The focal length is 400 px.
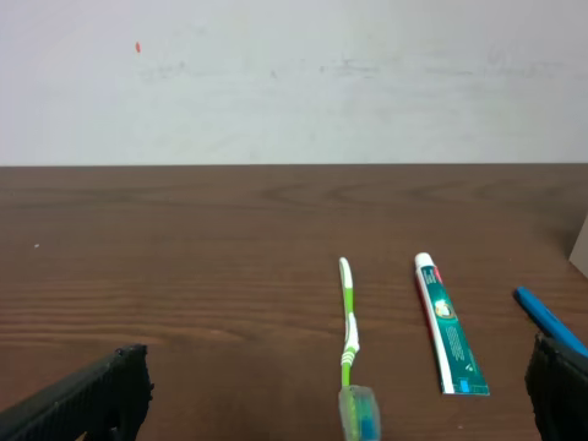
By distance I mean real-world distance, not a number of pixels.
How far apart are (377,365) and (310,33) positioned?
423mm

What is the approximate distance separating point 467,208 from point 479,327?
0.21 m

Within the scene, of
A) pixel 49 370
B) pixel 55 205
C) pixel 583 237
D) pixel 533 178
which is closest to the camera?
pixel 49 370

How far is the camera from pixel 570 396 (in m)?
0.07

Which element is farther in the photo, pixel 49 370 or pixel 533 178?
pixel 533 178

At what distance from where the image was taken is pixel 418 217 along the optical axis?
47.6 cm

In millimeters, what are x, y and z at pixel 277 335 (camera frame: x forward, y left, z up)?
(325, 12, -93)

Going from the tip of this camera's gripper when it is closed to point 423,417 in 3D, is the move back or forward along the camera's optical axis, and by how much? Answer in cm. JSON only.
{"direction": "forward", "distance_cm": 16.2}

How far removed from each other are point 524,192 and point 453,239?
18.0cm

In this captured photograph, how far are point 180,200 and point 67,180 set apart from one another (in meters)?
0.18

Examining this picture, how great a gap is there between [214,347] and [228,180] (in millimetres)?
302

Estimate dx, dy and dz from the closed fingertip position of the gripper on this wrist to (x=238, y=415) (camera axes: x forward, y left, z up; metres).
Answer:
(0.171, 0.044, -0.095)

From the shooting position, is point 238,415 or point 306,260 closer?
point 238,415

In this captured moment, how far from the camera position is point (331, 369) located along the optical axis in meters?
0.29

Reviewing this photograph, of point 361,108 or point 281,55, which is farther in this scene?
point 361,108

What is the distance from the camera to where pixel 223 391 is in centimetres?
28.2

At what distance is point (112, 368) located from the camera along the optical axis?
87mm

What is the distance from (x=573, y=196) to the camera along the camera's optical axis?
1.686ft

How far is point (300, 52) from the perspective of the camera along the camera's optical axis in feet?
1.75

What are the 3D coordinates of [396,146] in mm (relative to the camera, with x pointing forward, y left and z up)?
(603, -159, 114)

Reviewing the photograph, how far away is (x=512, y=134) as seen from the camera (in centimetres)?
58.9

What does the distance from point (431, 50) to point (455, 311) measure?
369 millimetres

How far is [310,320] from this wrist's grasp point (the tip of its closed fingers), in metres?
0.25

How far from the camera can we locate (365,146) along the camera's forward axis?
0.60 m

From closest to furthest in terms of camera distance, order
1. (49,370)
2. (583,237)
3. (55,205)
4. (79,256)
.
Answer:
(49,370)
(583,237)
(79,256)
(55,205)

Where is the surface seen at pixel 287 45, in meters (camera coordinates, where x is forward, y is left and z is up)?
(0.530, 0.008, 0.232)

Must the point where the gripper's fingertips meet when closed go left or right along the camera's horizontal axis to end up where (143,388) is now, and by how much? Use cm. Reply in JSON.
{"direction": "left", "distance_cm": 4.4}
